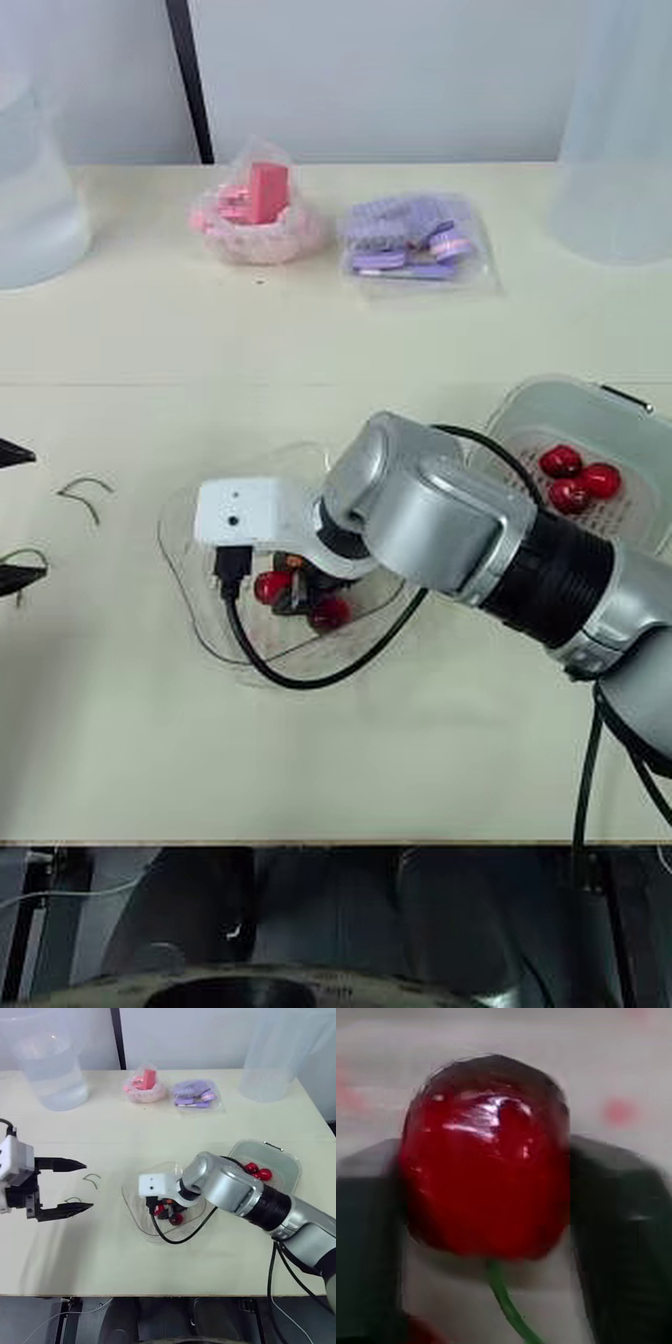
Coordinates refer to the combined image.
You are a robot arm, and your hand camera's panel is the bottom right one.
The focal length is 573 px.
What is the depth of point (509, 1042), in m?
0.117
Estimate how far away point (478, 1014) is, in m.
0.117
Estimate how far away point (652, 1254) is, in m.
0.067
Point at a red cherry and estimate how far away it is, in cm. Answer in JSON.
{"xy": [486, 1155], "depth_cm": 8.4}
